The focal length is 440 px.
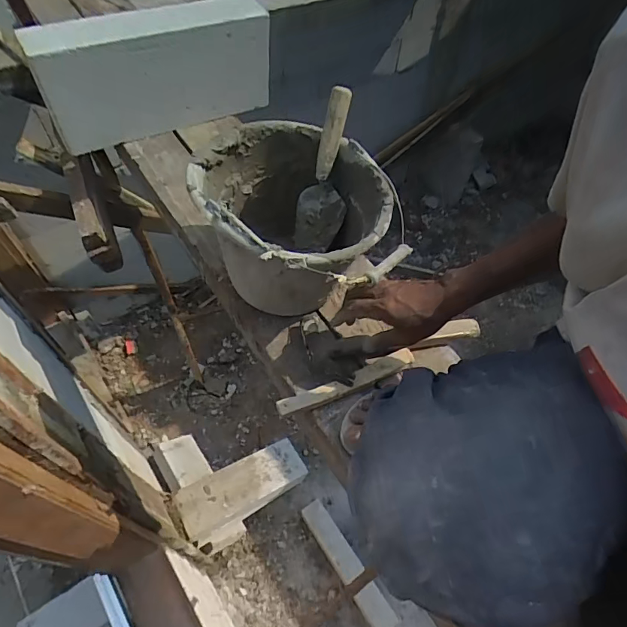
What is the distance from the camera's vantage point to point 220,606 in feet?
6.75

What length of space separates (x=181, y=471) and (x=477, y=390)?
92.36 inches

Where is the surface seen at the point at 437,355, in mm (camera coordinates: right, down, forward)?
(204, 69, 723)

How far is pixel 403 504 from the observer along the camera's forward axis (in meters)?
0.21

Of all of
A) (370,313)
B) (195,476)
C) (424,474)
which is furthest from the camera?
(195,476)

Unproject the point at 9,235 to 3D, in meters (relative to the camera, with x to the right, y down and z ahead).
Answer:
(-1.595, -0.408, 2.297)

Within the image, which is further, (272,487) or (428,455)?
(272,487)

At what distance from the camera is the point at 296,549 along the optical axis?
225.2 centimetres

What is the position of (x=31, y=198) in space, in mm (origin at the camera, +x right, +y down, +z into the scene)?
(-773, -316, 1200)

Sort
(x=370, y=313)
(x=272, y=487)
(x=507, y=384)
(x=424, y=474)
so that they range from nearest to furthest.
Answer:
(x=424, y=474), (x=507, y=384), (x=370, y=313), (x=272, y=487)

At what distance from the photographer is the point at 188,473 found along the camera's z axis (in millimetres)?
2318

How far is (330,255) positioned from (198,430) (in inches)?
91.17

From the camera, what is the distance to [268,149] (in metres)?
0.71

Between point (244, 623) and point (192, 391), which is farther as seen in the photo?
point (192, 391)

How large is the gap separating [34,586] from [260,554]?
3.512ft

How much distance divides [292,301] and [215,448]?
208.5cm

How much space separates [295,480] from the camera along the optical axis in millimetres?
2135

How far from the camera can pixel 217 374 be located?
2.83 metres

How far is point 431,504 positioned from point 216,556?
2.37 metres

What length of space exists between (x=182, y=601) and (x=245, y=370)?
165.1cm

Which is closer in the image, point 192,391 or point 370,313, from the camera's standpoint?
point 370,313

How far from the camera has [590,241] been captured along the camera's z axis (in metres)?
0.27

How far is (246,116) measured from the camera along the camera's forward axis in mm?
1085
